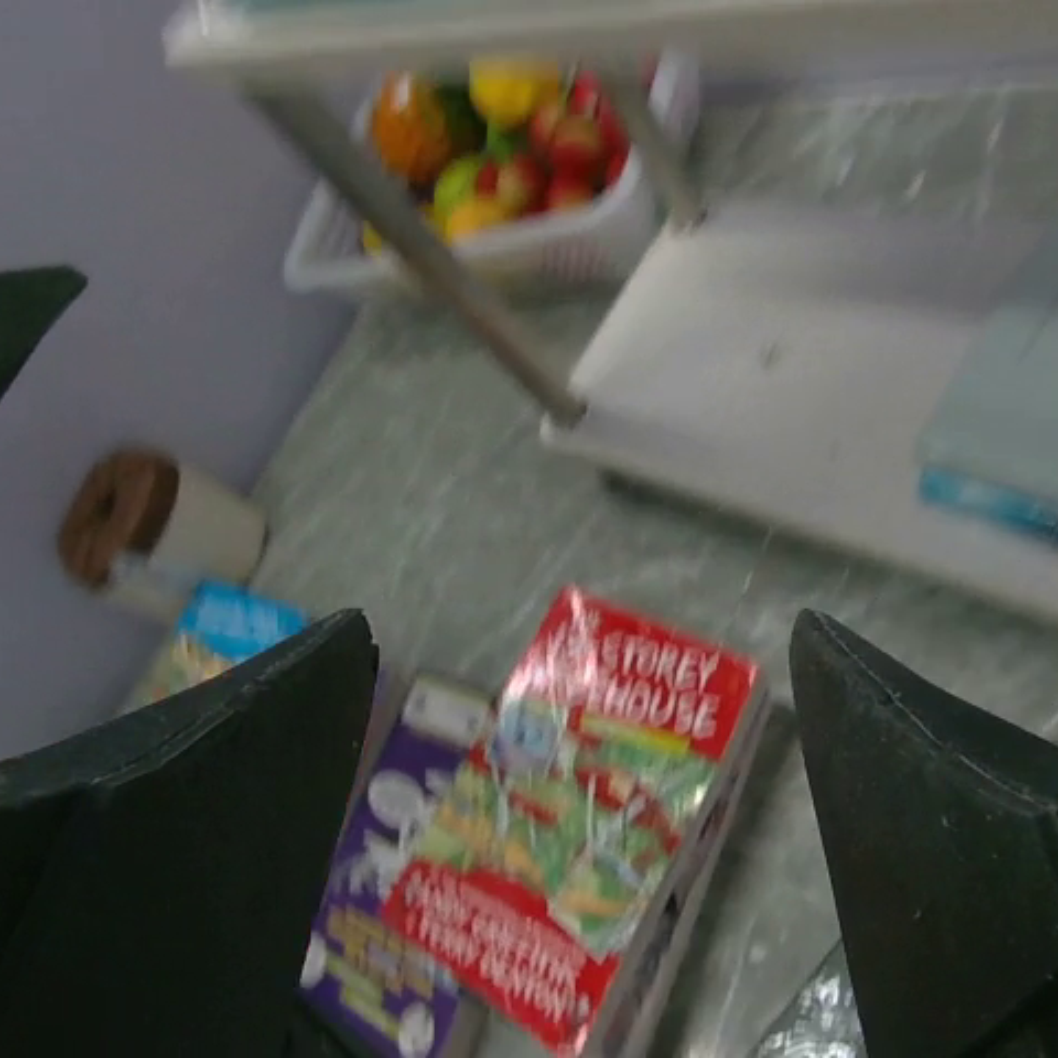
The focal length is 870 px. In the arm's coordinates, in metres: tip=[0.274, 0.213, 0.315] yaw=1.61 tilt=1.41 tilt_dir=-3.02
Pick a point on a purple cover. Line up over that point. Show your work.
Purple cover: at (375, 986)
Going straight down, the gripper lands at: (941, 866)
Gap right in the picture ≈ -0.302 m
Gap up in the picture ≈ -0.047 m
Picture right, in the arm's axes = (cos(yaw), sin(yaw)) = (cos(1.61), sin(1.61)) = (-0.039, 0.999)
Picture up, in the arm's axes = (-sin(yaw), cos(yaw)) = (-0.999, -0.039)
Move = gap right · picture right + gap up · picture up = -0.302 · (-0.039, 0.999) + (-0.047) · (-0.999, -0.039) = (0.059, -0.300) m
Target = tip + move = (0.274, 0.213) + (0.059, -0.300) = (0.333, -0.087) m
Distance to move = √(0.059² + (-0.300)²) = 0.306 m
Lined up already (within 0.02 m)? 0.306 ≥ 0.02, so no
